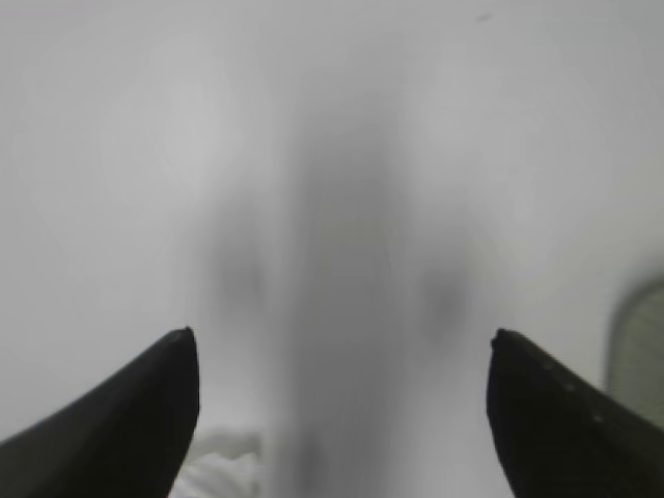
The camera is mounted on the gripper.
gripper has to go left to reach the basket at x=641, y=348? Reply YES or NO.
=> NO
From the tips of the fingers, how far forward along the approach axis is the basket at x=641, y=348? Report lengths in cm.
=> 12.1
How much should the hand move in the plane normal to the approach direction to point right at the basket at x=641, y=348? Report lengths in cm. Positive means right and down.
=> (15.1, 7.1)
